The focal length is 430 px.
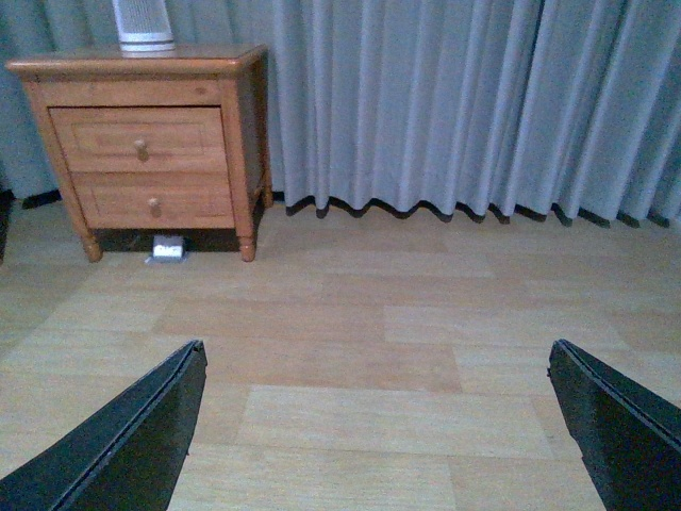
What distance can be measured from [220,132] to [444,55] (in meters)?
0.630

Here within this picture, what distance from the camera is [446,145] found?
125.4 cm

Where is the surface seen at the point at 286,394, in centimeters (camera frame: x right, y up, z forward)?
(-10.0, -24.8, 78.5)

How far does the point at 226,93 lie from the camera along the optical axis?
2.977 ft

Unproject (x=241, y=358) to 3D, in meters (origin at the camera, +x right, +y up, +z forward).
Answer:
(-0.205, -0.200, 0.869)

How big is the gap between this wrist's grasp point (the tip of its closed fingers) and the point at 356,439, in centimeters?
66.3

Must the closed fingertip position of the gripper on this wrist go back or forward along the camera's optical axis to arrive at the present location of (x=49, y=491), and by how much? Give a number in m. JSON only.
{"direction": "back", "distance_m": 0.042}

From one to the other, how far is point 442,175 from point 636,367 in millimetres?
727

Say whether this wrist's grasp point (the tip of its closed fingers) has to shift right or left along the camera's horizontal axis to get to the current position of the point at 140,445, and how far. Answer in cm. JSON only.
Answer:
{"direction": "left", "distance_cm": 4.3}

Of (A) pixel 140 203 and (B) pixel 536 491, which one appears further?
(A) pixel 140 203

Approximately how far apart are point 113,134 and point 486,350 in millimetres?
952

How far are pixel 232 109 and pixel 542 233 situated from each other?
3.201 feet

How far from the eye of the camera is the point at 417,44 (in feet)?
3.571

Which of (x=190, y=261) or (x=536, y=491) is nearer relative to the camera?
(x=536, y=491)

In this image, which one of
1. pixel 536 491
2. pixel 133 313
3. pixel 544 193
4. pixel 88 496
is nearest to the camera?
pixel 88 496

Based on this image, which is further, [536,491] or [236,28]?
[236,28]

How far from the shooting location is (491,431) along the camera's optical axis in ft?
2.343

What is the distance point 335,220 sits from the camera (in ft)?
4.578

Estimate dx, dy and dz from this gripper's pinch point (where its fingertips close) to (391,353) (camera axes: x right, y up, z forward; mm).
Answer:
(96, -171, 778)

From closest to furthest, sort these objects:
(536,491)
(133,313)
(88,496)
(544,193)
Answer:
(88,496) < (536,491) < (133,313) < (544,193)

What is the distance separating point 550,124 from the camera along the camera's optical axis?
1192 mm

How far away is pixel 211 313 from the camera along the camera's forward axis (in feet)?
3.249

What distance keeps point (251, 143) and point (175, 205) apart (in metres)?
0.251

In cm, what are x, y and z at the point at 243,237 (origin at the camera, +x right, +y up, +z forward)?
(-25.4, 5.9, 110.6)

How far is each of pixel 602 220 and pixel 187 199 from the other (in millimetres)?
1282

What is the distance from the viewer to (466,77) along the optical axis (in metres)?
1.123

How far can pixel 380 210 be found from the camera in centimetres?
146.0
